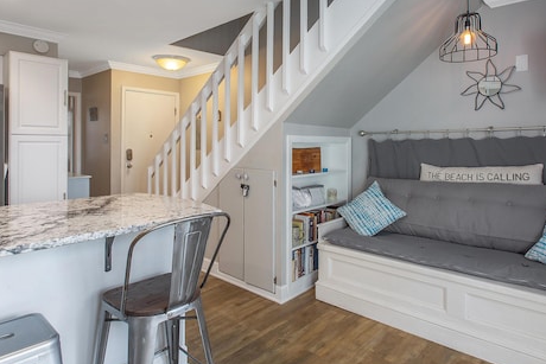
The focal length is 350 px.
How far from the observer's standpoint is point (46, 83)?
135 inches

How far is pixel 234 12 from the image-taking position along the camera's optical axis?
117 inches

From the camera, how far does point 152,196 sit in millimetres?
2203

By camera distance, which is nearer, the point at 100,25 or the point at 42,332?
the point at 42,332

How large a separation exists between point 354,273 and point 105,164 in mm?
3922

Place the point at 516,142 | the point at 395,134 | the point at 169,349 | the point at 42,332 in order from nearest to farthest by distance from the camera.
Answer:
the point at 42,332 → the point at 169,349 → the point at 516,142 → the point at 395,134

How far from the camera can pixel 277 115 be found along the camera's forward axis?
8.98ft

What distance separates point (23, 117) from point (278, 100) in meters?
2.40

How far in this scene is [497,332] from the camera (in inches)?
79.7

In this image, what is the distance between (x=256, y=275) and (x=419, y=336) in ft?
4.35

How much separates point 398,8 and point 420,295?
1914 mm

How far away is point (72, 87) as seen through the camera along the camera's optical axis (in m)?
5.49

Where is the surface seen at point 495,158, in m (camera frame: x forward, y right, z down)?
(2.62, 1.73, -0.19)

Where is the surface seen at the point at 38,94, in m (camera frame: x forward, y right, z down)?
(3.40, -2.18, -0.83)

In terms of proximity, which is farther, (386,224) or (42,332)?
(386,224)

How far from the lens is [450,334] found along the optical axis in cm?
219

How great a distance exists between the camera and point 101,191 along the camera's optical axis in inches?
203

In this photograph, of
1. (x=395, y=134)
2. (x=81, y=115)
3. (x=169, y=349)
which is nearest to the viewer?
(x=169, y=349)

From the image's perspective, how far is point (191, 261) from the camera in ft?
4.70

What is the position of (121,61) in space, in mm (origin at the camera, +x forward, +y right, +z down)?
(4709, -1993, -1618)

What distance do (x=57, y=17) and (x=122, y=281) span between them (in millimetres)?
2640

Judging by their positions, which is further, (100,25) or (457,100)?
(100,25)

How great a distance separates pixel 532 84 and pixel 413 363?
2.12 metres
